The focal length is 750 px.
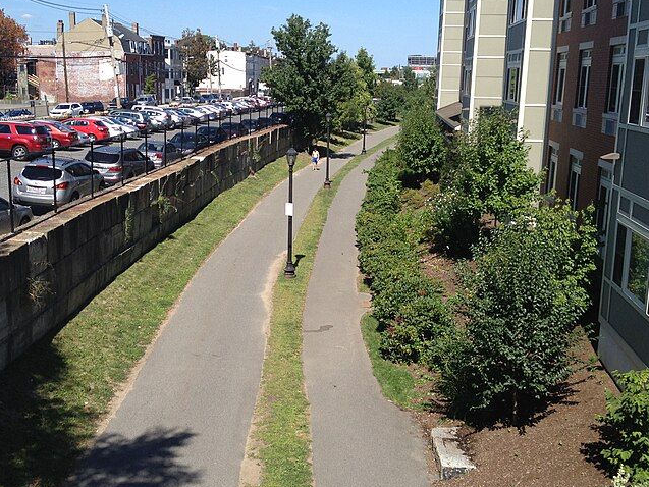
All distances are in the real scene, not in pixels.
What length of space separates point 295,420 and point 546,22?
16143 mm

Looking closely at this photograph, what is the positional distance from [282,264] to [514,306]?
13.5m

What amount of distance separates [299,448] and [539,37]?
16703mm

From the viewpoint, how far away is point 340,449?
1170 cm

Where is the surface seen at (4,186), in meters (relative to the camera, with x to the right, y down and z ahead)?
(-8.27, -1.46, 19.16)

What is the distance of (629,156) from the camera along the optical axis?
1211 cm

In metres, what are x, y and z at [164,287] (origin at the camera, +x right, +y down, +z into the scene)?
(-4.21, 1.17, 19.67)

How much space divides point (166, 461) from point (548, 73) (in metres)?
17.2

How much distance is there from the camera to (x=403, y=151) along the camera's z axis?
35.9 m

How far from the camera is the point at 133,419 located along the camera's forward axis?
12.5 meters

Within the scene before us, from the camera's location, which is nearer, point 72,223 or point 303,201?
point 72,223

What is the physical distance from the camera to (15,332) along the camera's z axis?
12.9 metres

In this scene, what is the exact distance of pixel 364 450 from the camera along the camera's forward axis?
1168cm

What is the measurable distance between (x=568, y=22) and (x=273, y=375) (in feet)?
44.1

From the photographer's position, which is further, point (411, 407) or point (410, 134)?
point (410, 134)

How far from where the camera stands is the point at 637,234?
11.6 metres

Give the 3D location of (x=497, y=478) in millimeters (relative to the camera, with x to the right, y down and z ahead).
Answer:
(2308, 3130, 10111)

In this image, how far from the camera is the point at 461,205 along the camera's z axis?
19.6 meters

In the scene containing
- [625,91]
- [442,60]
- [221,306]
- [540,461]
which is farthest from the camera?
[442,60]

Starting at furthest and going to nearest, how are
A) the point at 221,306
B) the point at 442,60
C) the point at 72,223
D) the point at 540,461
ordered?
the point at 442,60 > the point at 221,306 > the point at 72,223 > the point at 540,461

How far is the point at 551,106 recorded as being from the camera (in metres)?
22.4

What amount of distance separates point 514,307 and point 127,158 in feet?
62.1

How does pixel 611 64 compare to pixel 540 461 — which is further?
pixel 611 64
